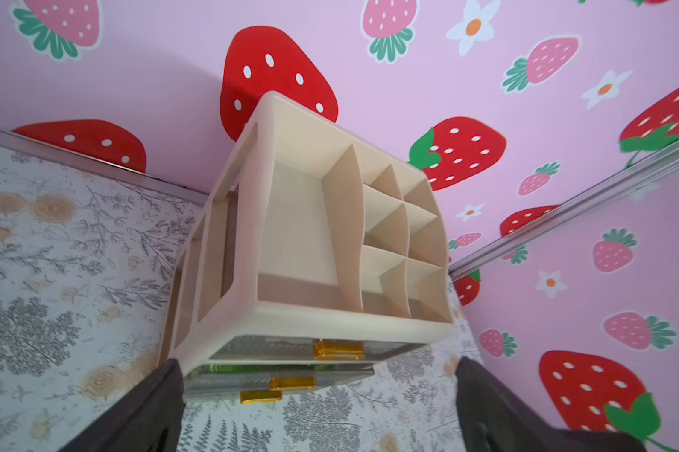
What distance along the pointing axis separates the jaws from the floral-print table sheet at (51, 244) (inches)?
=> about 8.3 inches
Should the TCP slide left or right to align with the floral-print table sheet?
=> left
